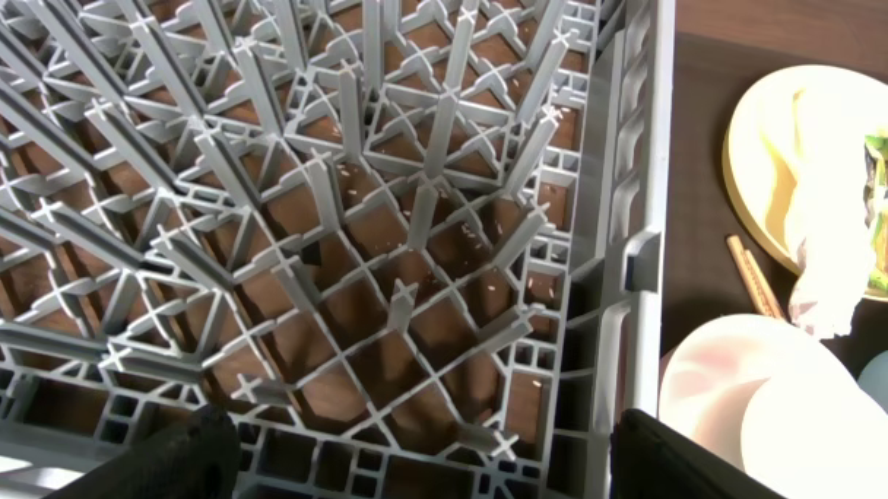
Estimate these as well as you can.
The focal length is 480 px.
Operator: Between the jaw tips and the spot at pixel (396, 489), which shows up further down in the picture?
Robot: the spot at pixel (396, 489)
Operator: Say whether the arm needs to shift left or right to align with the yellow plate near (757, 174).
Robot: right
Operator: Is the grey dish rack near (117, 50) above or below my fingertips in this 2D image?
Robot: above
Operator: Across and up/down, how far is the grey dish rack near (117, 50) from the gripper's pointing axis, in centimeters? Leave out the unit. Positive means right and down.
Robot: [-21.4, -6.1]
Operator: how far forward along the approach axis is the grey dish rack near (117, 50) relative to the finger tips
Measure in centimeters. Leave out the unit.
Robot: 28.8
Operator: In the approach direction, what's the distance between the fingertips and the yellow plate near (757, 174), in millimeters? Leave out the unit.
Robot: 260
